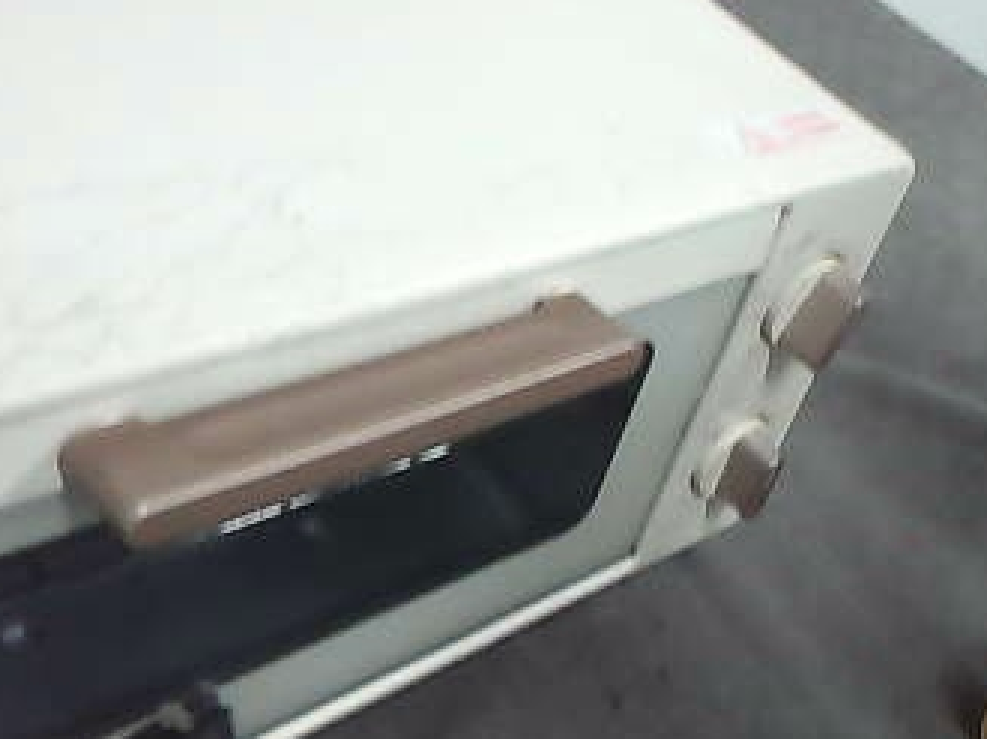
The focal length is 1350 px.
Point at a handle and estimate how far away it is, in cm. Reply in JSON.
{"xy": [165, 480], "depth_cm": 26.3}
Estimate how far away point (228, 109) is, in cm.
33.9
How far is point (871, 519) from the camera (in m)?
0.625
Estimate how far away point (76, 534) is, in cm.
29.3
